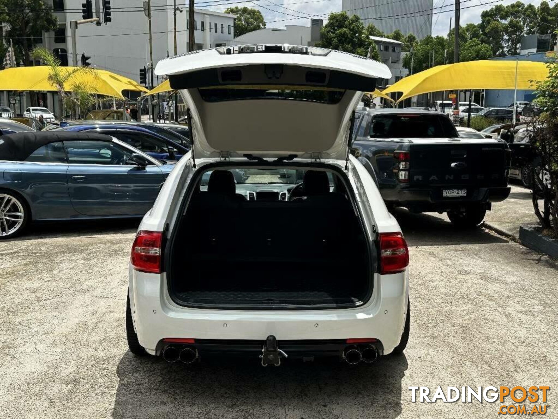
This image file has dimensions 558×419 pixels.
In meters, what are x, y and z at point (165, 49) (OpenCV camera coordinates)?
(-12.83, -18.11, 68.19)

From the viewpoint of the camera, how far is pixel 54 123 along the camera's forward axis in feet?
48.2

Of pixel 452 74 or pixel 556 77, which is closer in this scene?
pixel 556 77

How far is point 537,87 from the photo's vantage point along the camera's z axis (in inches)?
323

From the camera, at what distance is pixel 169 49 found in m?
69.6

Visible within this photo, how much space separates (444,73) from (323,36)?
51572 mm

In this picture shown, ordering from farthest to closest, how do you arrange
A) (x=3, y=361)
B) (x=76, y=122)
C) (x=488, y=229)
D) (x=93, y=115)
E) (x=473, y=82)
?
(x=93, y=115) > (x=473, y=82) > (x=76, y=122) > (x=488, y=229) > (x=3, y=361)

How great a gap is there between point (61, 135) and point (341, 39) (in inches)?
2307

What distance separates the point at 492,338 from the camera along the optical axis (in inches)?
191

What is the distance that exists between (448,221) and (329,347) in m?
7.33

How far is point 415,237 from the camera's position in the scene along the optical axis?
883 cm

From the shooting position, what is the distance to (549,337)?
4.89m

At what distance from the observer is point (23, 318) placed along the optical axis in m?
5.25

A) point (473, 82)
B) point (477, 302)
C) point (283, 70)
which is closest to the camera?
point (283, 70)

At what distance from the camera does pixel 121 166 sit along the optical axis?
907 cm

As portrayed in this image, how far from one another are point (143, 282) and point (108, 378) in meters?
0.93

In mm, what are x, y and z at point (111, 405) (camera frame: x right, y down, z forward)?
(-1036, 1209, 3707)

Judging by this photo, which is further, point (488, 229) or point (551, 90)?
point (488, 229)

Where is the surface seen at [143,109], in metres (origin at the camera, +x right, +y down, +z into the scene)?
(-14.61, -10.74, 64.81)

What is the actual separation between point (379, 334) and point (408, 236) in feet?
18.1

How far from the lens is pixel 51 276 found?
21.6ft

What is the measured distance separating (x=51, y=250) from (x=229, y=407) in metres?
4.91

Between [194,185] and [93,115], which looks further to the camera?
[93,115]
